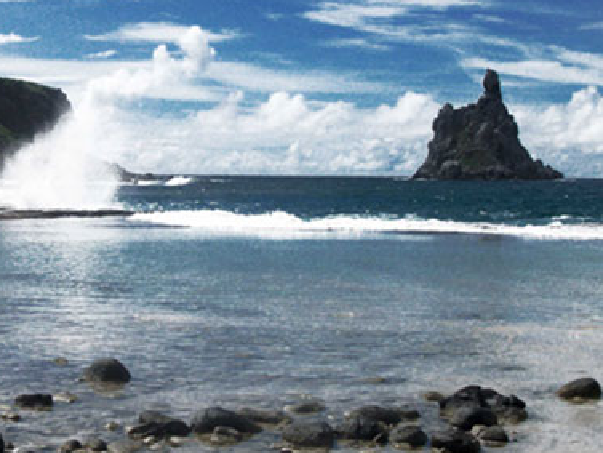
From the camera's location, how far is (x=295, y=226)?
69682 millimetres

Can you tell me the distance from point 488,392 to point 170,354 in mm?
6486

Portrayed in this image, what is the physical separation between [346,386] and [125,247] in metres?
31.9

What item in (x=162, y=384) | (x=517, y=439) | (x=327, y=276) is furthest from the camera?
(x=327, y=276)

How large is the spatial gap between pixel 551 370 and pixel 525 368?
0.48 m

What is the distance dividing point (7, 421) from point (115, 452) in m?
2.30

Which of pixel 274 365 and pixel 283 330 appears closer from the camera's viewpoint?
pixel 274 365

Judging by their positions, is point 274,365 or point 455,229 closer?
point 274,365

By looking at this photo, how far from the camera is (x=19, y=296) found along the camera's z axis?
26115mm

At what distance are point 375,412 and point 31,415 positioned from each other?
511 centimetres

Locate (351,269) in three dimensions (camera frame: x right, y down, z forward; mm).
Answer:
(1996, 1815, 37308)

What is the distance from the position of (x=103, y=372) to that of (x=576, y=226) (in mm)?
64659

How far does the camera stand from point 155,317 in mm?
22592

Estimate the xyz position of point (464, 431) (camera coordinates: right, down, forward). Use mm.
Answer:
(2253, 2888, 12831)

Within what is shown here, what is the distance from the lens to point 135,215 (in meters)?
77.6

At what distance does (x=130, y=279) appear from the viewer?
103ft

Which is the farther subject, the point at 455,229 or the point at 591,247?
the point at 455,229

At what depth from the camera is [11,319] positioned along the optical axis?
21.9m

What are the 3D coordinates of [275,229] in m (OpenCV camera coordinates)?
(-2.07, 0.25, 66.71)

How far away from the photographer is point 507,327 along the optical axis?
912 inches

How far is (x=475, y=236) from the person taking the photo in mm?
63538

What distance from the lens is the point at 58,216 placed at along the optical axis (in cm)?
7152

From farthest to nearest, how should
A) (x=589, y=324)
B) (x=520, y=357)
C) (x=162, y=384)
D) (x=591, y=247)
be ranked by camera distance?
(x=591, y=247) > (x=589, y=324) > (x=520, y=357) > (x=162, y=384)
